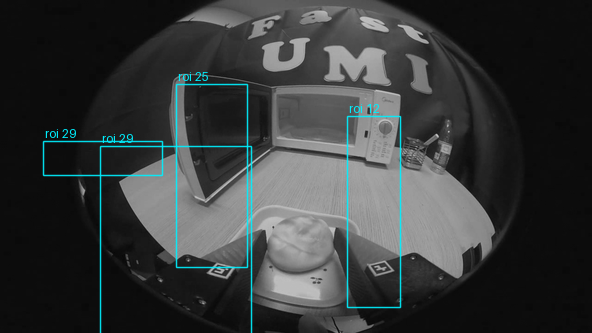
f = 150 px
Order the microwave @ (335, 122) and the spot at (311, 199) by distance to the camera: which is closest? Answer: The spot at (311, 199) is in front.
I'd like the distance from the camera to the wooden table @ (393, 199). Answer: The camera is 272 millimeters from the wooden table @ (393, 199).
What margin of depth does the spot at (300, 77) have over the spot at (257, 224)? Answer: Something like 480 millimeters.
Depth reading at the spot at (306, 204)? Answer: Looks like 270 millimeters.
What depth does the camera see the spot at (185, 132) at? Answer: Looks like 164 millimeters.
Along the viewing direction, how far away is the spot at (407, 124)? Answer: I'd estimate 595 millimeters.
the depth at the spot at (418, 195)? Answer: 275 millimeters, roughly.
